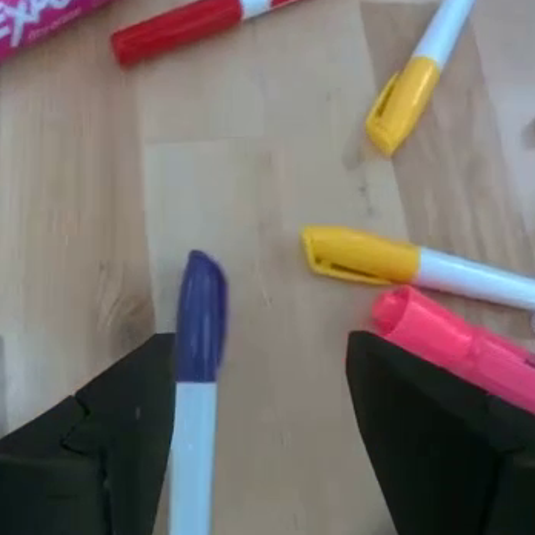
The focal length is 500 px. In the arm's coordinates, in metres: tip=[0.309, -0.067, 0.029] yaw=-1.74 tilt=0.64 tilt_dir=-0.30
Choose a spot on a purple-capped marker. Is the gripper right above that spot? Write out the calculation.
Purple-capped marker: pixel (194, 358)
Where the gripper would land: (242, 373)
Gap right in the picture ≈ -0.015 m
Gap up in the picture ≈ 0.004 m
Picture right, in the arm's axes = (cos(yaw), sin(yaw)) = (cos(-1.74), sin(-1.74)) = (-0.168, -0.986)
Picture up, in the arm's axes = (-sin(yaw), cos(yaw)) = (0.986, -0.168)
Move = gap right * picture right + gap up * picture up = -0.015 * (-0.168, -0.986) + 0.004 * (0.986, -0.168) = (0.006, 0.014) m
Target = tip + move = (0.309, -0.067) + (0.006, 0.014) = (0.315, -0.053) m
Length of the move = sqrt(0.006^2 + 0.014^2) = 0.015 m
Lined up (within 0.02 m)? 0.015 < 0.02, so yes
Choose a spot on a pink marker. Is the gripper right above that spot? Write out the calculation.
Pink marker: pixel (495, 372)
Where the gripper would land: (242, 373)
Gap right in the picture ≈ 0.075 m
Gap up in the picture ≈ 0.000 m
Picture right, in the arm's axes = (cos(yaw), sin(yaw)) = (cos(-1.74), sin(-1.74)) = (-0.168, -0.986)
Picture up, in the arm's axes = (-sin(yaw), cos(yaw)) = (0.986, -0.168)
Move = gap right * picture right + gap up * picture up = 0.075 * (-0.168, -0.986) + 0.000 * (0.986, -0.168) = (-0.013, -0.074) m
Target = tip + move = (0.309, -0.067) + (-0.013, -0.074) = (0.296, -0.141) m
Length of the move = sqrt((-0.013)^2 + (-0.074)^2) = 0.075 m
Lined up (within 0.02 m)? 0.075 >= 0.02, so no
